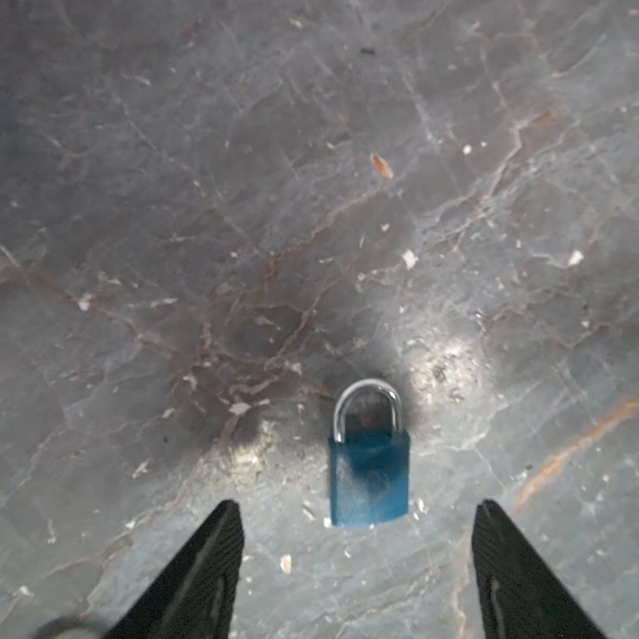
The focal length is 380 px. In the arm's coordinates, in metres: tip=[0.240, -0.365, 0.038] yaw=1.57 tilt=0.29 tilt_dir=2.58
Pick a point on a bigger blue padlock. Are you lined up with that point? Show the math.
Bigger blue padlock: at (368, 457)
Going straight down, the gripper lands at: (341, 478)
Error right in the picture ≈ 0.008 m
Error up in the picture ≈ 0.006 m
Picture right, in the arm's axes = (cos(yaw), sin(yaw)) = (cos(1.57), sin(1.57)) = (0.001, 1.000)
Picture up, in the arm's axes = (-sin(yaw), cos(yaw)) = (-1.000, 0.001)
Move = error right * picture right + error up * picture up = 0.008 * (0.001, 1.000) + 0.006 * (-1.000, 0.001) = (-0.006, 0.008) m
Target = tip + move = (0.240, -0.365) + (-0.006, 0.008) = (0.234, -0.357) m
Length of the move = sqrt((-0.006)^2 + 0.008^2) = 0.010 m
Lined up (within 0.02 m)? 0.010 < 0.02, so yes
